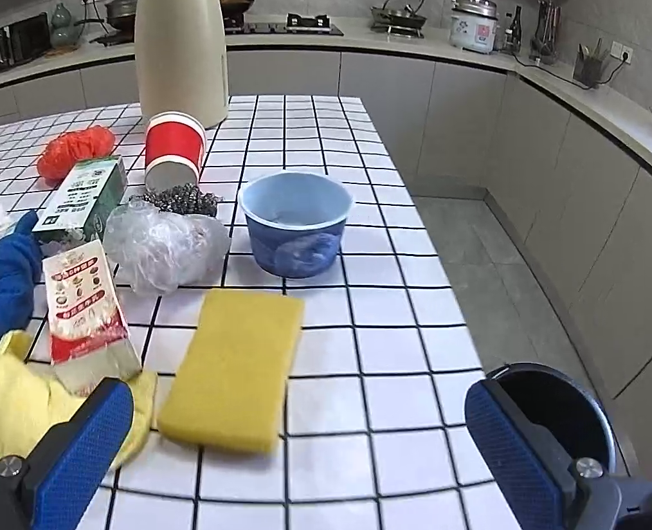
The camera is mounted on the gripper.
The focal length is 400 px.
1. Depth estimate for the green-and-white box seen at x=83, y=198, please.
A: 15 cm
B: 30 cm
B
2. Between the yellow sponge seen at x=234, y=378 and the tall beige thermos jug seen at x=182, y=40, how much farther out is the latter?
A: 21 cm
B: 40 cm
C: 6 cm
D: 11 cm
A
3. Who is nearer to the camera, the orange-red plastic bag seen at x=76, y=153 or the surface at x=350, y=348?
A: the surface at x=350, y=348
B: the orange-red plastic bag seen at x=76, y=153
A
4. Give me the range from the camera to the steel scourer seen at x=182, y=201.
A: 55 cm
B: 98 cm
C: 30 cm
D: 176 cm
C
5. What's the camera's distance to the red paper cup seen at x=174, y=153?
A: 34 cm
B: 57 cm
A
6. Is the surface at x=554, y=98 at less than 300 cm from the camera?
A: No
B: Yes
B
